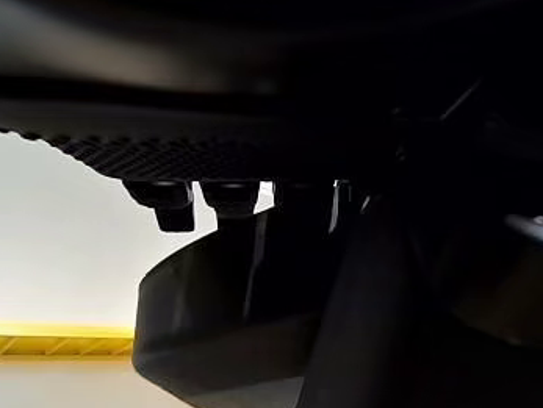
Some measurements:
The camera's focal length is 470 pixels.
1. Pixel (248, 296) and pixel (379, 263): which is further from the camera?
pixel (248, 296)
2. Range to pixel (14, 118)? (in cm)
about 6.5 centimeters
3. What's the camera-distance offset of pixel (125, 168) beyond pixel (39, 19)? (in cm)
about 3.1 centimeters
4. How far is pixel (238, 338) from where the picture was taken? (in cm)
about 10.0 centimeters
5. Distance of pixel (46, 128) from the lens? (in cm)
about 6.7 centimeters
